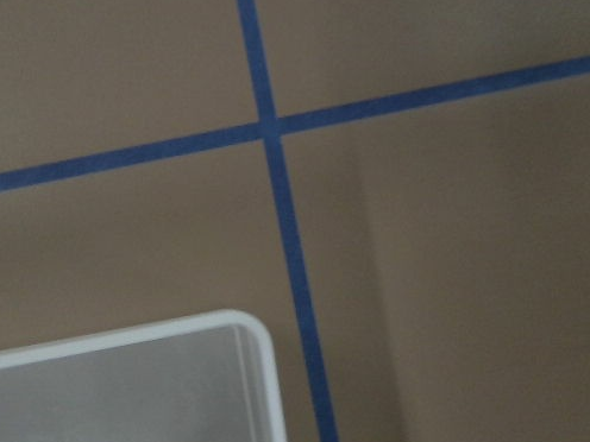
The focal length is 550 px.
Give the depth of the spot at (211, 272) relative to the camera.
30.0 cm
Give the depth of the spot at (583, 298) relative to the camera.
31.6 cm
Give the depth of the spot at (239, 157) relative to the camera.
30.3 cm
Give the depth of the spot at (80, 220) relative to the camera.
29.5 cm
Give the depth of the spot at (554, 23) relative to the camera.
32.0 cm
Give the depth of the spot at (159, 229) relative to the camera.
29.8 cm
